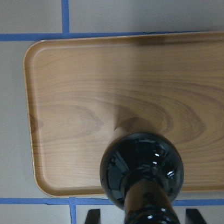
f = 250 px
Operator: State the gripper-frame displacement from the fingertips to the wooden tray at pixel (x=111, y=93).
a) left 2.9 centimetres, then down 9.1 centimetres, then forward 20.9 centimetres b) right 2.9 centimetres, then up 9.1 centimetres, then forward 20.9 centimetres c) right 2.9 centimetres, then down 9.1 centimetres, then forward 20.9 centimetres d) left 2.9 centimetres, then up 9.1 centimetres, then forward 20.9 centimetres
Robot: d
